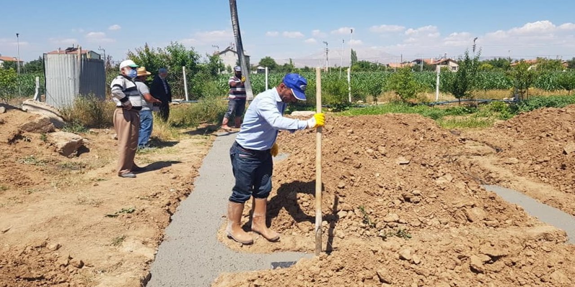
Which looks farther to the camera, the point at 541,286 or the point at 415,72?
the point at 415,72

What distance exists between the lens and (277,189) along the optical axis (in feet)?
16.3

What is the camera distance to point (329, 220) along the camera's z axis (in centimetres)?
458

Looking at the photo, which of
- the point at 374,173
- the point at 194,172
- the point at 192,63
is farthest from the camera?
the point at 192,63

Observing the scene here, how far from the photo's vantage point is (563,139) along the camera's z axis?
25.6 ft

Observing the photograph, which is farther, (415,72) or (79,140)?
(415,72)

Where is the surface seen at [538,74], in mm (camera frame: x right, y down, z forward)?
(9408, -2581, 16047)

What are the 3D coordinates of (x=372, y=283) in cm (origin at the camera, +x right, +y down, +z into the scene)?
(64, 106, 324)

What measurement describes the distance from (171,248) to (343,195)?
196 centimetres

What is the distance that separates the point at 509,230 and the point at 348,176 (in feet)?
5.90

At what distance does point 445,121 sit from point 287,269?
10012 millimetres

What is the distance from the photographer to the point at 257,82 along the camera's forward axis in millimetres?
22969

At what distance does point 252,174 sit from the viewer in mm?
4051

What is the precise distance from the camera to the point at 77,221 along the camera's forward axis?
447 centimetres

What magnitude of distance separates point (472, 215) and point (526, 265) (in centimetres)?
119

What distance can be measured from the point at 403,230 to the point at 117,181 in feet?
13.2

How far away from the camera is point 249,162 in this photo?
158 inches

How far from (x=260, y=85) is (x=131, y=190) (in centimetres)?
1584

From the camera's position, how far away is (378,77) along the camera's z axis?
2505 centimetres

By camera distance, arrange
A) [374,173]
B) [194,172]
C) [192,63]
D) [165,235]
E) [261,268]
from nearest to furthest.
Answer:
[261,268] < [165,235] < [374,173] < [194,172] < [192,63]

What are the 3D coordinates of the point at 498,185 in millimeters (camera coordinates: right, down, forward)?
(3166, 629, 6422)

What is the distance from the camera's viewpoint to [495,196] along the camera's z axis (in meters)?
4.96

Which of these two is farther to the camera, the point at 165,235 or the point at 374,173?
the point at 374,173
